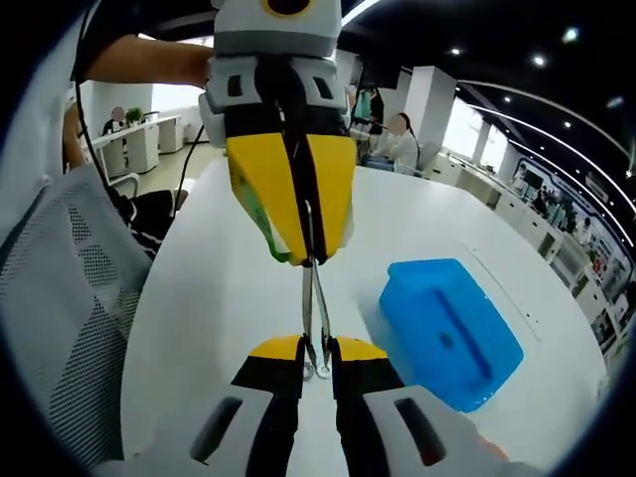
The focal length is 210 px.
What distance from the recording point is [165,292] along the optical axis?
7.11 inches

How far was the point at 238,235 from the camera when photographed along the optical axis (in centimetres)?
28.5

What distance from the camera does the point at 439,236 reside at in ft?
1.314

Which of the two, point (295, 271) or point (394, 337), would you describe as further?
point (295, 271)

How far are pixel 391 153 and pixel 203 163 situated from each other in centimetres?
251.9

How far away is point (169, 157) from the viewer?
272.8 cm

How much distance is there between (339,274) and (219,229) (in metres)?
0.186

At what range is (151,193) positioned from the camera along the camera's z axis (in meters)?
0.703

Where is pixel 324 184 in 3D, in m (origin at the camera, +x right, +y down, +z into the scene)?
(0.002, -0.021, 0.074)

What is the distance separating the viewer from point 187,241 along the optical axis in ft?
0.825

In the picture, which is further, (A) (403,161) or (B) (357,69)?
(A) (403,161)

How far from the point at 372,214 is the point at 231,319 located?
0.331 m

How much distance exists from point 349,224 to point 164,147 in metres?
4.269

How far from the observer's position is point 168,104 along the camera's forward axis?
2695mm

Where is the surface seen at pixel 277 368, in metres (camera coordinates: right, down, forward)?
(-0.017, 0.050, 0.072)

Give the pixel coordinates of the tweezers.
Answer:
(306, 318)

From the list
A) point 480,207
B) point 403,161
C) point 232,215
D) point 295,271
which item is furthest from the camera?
point 403,161

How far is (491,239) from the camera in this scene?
18.26 inches
